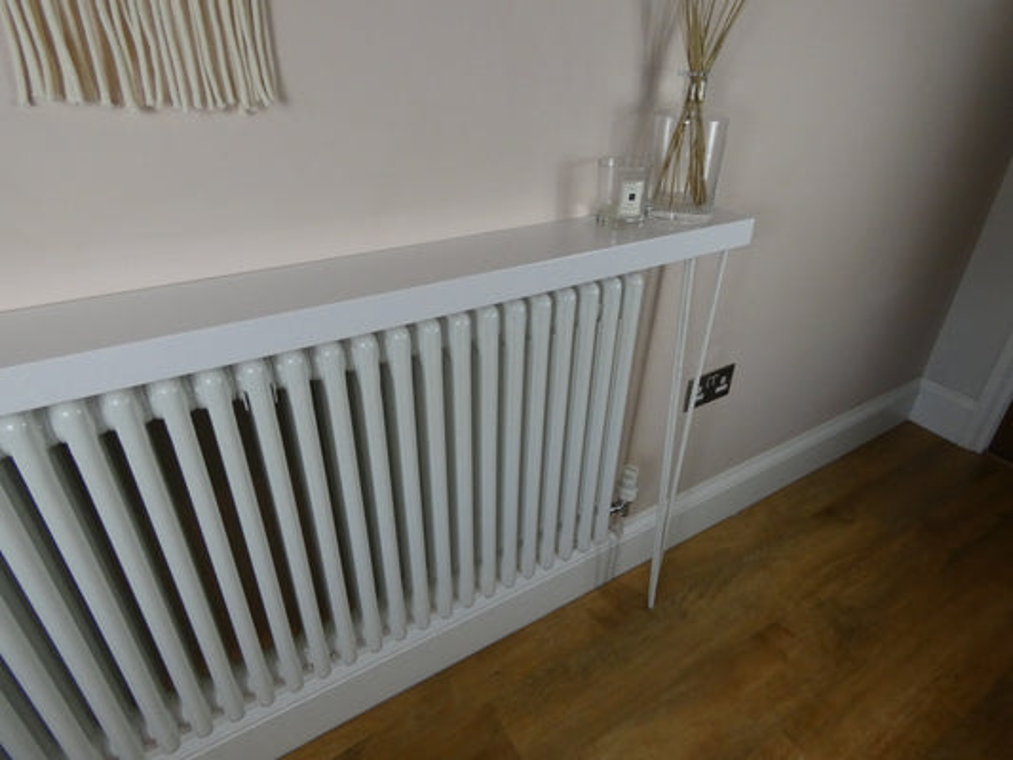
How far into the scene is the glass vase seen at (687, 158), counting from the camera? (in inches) I'd say 39.4 in.
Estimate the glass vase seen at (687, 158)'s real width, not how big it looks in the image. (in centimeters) Around 8.8 cm, I'd say.
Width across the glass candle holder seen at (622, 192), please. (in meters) 0.059 m
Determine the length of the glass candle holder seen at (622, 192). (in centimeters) 8.6 cm or so.
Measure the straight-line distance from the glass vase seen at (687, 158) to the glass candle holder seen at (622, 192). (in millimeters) That's roughly 126 mm.
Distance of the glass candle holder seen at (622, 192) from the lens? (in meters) The camera is 0.947 m from the glass candle holder seen at (622, 192).
